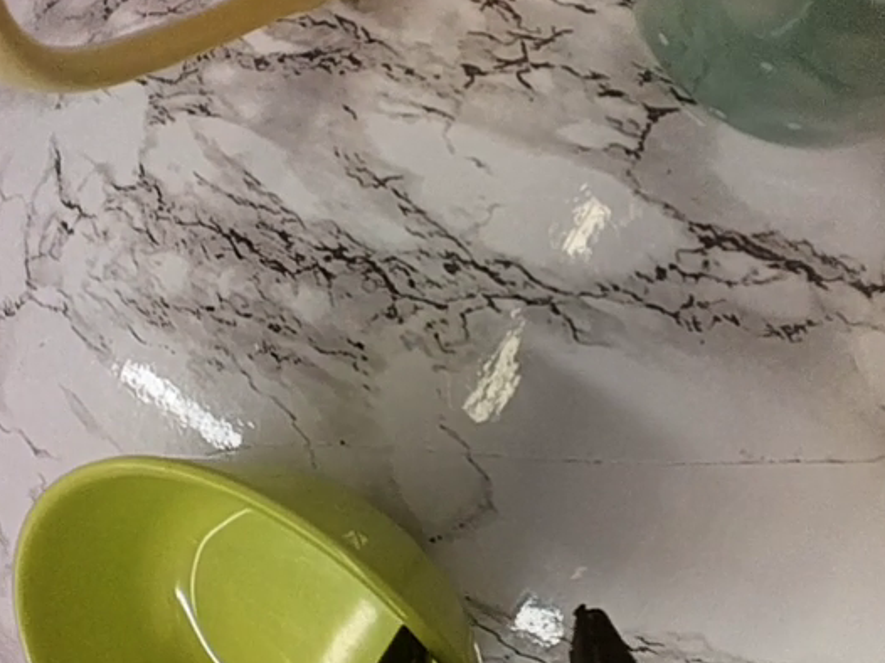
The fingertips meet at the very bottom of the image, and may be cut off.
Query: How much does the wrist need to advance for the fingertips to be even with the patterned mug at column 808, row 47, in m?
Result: about 0.014m
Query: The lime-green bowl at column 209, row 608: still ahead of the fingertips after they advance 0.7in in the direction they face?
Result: yes
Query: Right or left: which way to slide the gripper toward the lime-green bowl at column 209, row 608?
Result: left
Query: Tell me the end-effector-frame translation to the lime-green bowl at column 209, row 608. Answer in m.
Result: left: 0.077m / down: 0.035m / forward: 0.030m
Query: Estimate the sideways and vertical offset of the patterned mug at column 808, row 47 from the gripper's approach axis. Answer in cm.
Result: right: 4.3cm / up: 9.7cm
